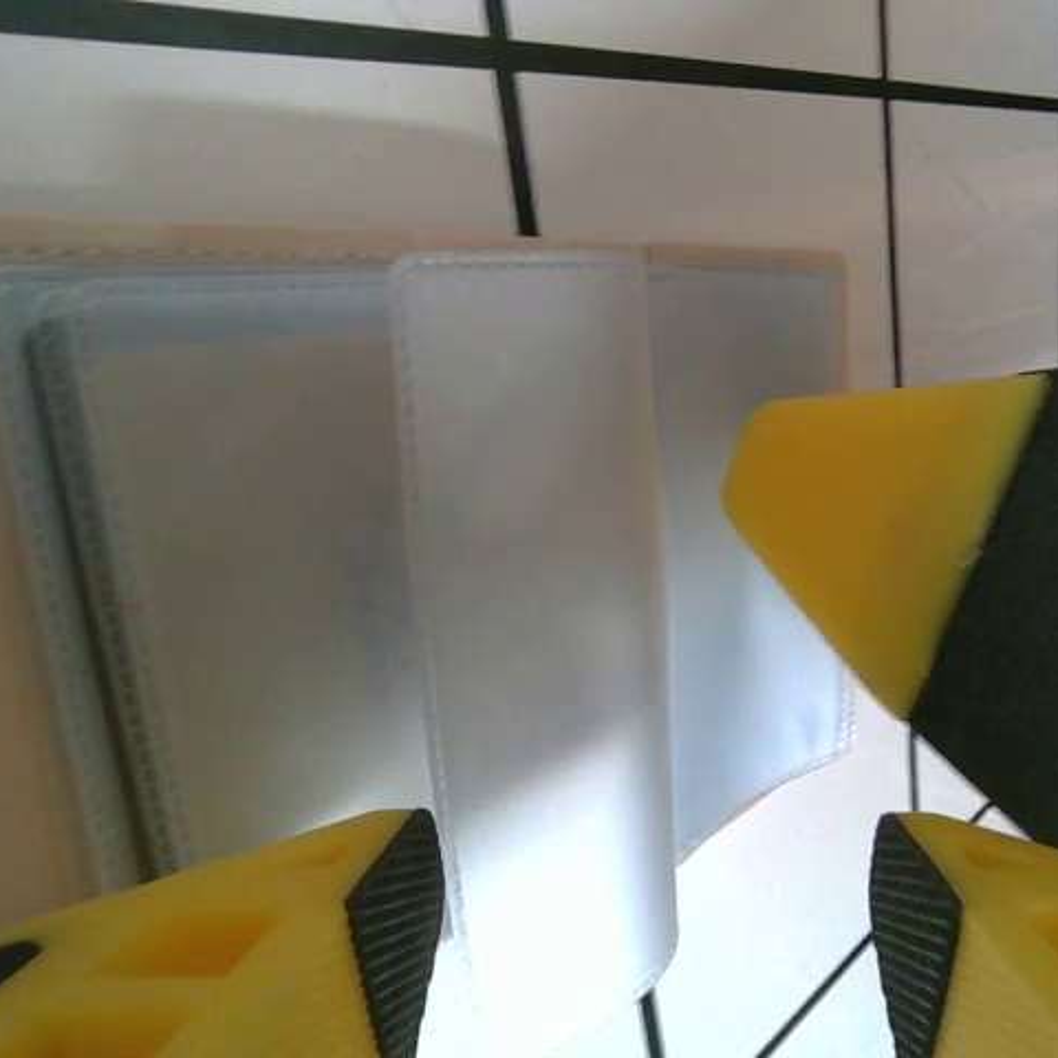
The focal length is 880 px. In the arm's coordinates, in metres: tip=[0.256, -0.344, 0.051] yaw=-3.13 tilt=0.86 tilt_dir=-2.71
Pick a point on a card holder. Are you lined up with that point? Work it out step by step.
Card holder: pixel (188, 574)
Going straight down, the gripper lands at: (510, 782)
Error right in the image ≈ -0.034 m
Error up in the image ≈ 0.030 m
Image right, in the arm's axes = (cos(yaw), sin(yaw)) = (cos(-3.13), sin(-3.13)) = (-1.000, -0.012)
Image up, in the arm's axes = (-sin(yaw), cos(yaw)) = (0.012, -1.000)
Move = error right * image right + error up * image up = -0.034 * (-1.000, -0.012) + 0.030 * (0.012, -1.000) = (0.034, -0.030) m
Goal = tip + move = (0.256, -0.344) + (0.034, -0.030) = (0.290, -0.374) m
Distance to move = sqrt(0.034^2 + (-0.030)^2) = 0.045 m
Lined up (within 0.02 m)? 0.045 >= 0.02, so no
